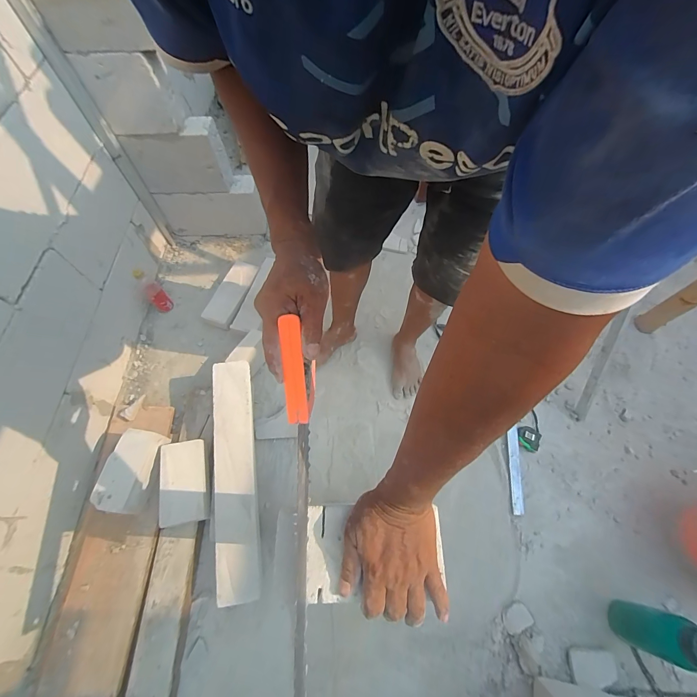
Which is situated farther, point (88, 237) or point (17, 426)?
point (88, 237)

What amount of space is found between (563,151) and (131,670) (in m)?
1.219

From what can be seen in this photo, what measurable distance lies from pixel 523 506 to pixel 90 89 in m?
1.710

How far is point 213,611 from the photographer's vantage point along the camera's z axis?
887 millimetres

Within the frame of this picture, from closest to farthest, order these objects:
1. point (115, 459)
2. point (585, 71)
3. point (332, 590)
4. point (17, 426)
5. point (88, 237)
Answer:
point (585, 71), point (332, 590), point (17, 426), point (115, 459), point (88, 237)

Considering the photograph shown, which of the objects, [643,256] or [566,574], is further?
[566,574]

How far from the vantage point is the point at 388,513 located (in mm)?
369

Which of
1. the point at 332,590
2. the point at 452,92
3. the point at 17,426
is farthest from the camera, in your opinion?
the point at 17,426

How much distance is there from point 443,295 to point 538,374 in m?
0.581

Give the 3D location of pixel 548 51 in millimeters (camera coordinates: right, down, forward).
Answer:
(90, -133, 151)

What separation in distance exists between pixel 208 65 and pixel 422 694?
1.269m

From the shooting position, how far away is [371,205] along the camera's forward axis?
708 millimetres

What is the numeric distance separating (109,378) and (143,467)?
14.10 inches

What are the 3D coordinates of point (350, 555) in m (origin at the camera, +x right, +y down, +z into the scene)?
(0.002, 0.229, 0.371)

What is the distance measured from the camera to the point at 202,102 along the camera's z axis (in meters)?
1.839

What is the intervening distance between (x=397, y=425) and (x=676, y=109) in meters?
1.038

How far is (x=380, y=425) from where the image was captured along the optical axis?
109.3 cm

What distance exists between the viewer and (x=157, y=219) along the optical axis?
1.296 metres

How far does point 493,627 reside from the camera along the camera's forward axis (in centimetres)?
86.9

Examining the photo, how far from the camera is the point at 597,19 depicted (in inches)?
4.86

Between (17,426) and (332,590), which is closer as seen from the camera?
(332,590)

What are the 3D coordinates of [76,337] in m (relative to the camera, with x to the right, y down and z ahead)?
(-0.763, -0.031, 0.939)

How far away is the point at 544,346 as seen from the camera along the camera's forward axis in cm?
19.1
